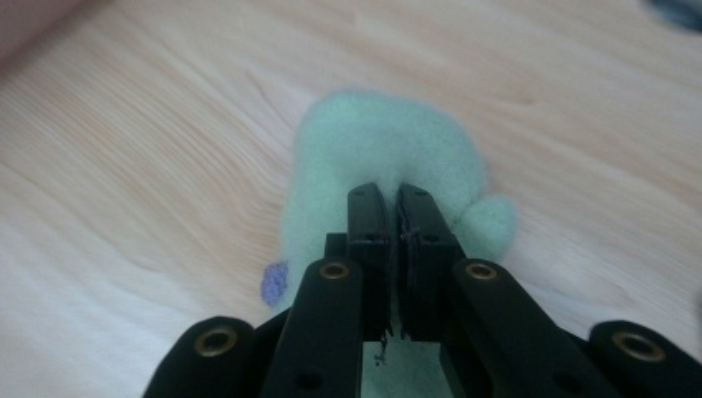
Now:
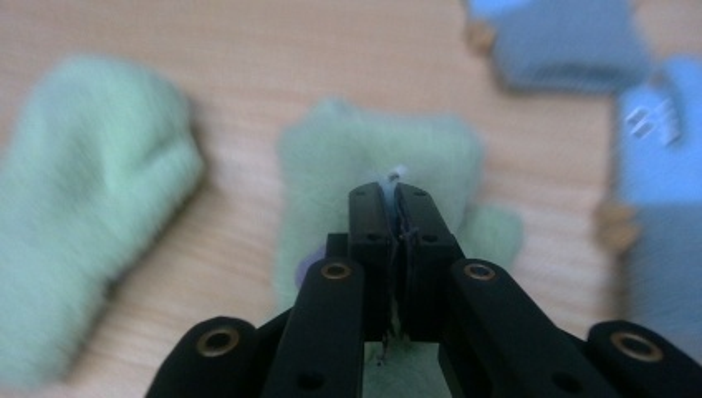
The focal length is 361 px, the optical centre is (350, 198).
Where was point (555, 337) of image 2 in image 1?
on the gripper
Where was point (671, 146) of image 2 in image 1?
out of view
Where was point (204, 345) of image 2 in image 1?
on the gripper
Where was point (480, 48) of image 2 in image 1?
out of view
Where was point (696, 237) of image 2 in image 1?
out of view
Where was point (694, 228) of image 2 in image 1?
out of view
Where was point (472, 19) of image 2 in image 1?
out of view
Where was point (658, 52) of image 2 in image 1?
out of view
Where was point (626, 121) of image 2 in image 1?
out of view
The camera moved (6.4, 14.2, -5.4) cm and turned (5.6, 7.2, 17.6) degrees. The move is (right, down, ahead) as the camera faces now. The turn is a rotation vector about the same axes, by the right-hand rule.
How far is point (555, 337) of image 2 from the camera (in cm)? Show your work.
Same point in image 1: it moves with the camera, so can't triangulate
Depth by eye ~ 5.3 cm
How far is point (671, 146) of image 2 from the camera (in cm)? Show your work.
Same point in image 1: out of view, so can't triangulate
Depth by eye ~ 13.3 cm
